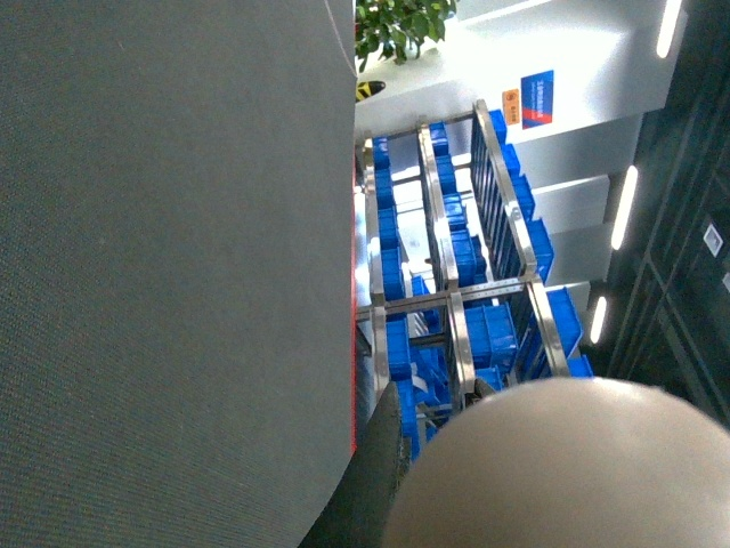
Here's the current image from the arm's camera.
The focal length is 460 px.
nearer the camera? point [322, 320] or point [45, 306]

point [45, 306]

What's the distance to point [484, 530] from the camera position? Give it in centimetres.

7.0

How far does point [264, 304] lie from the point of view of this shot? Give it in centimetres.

44.7

